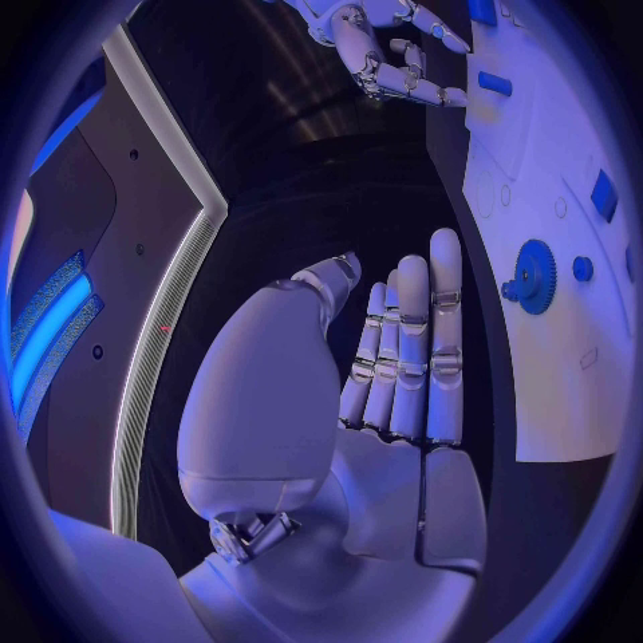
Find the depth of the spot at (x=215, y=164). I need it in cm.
110.3 centimeters or so.

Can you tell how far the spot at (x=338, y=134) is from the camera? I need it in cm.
The camera is 96.5 centimeters from the spot at (x=338, y=134).

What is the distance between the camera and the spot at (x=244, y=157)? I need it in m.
Somewhere near 1.094 meters.

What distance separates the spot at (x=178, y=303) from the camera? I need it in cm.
Its depth is about 111.7 centimeters.

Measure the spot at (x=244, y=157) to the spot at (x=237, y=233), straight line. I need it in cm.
About 48.9 centimeters.

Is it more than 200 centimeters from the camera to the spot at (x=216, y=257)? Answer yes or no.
no

